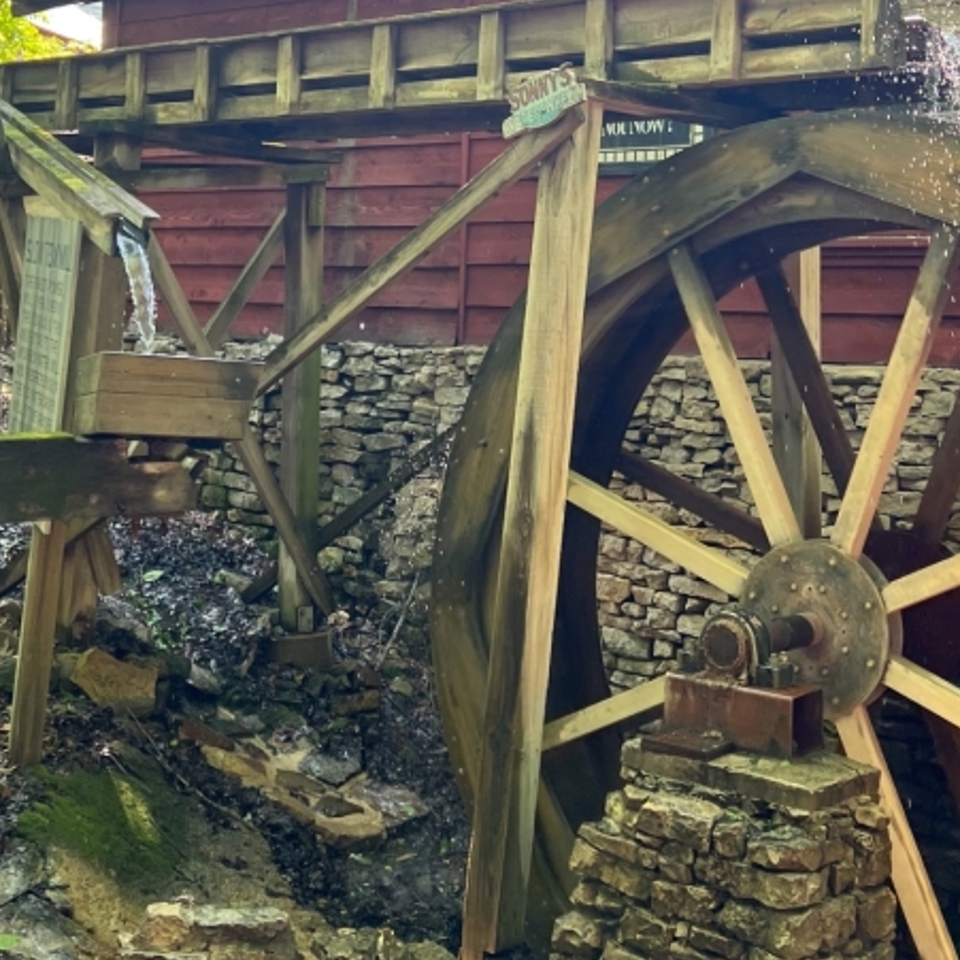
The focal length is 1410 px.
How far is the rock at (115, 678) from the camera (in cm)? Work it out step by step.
Opposite edges: (70, 672), (159, 692)
Actual size ~ 36.7 cm
Size in the image = sqrt((159 - 70)**2 + (692 - 672)**2) = 91 px
Distance from the camera = focal length * actual size / size in the image = 1410 * 36.7 / 91 = 568.6 cm
